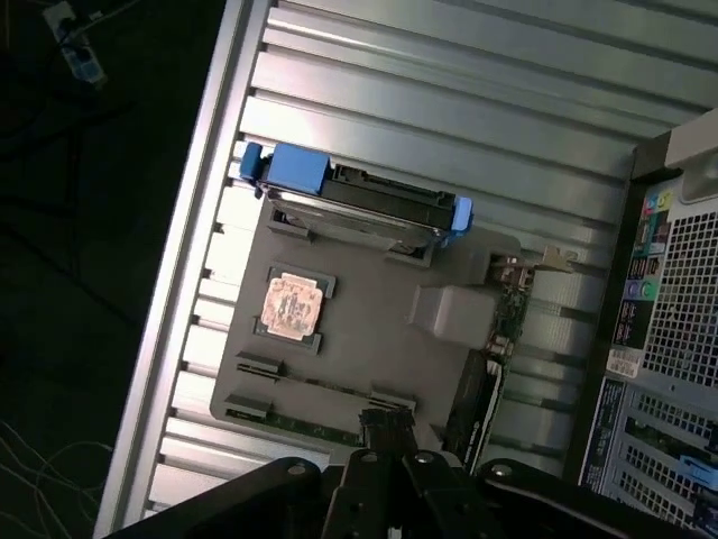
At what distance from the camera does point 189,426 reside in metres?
0.37

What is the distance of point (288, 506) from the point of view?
95 mm

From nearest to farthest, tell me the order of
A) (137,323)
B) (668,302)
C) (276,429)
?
(668,302) < (276,429) < (137,323)

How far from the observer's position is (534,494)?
0.09 metres

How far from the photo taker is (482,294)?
0.23 metres

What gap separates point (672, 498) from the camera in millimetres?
286

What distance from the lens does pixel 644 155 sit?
348 millimetres

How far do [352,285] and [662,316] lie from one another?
0.744 feet

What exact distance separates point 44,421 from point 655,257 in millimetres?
1457

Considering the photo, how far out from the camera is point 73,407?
119.9 cm

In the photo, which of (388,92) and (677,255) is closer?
(677,255)

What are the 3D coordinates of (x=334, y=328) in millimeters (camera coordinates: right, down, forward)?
(-19, 44, 362)

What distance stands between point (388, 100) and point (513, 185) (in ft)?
0.42

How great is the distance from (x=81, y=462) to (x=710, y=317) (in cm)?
143.8

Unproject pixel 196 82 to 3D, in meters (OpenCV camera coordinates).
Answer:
(-0.443, -0.530, 1.208)

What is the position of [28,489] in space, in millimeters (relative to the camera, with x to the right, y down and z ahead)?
(-912, 592, 1211)

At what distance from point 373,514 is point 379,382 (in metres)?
0.28

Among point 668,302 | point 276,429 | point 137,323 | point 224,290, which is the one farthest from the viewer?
point 137,323

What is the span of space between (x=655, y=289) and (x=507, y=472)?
0.952 ft

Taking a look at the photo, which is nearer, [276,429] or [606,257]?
[276,429]

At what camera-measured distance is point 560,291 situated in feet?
1.23

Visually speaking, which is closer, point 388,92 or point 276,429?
point 276,429

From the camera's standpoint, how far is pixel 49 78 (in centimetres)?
120.5
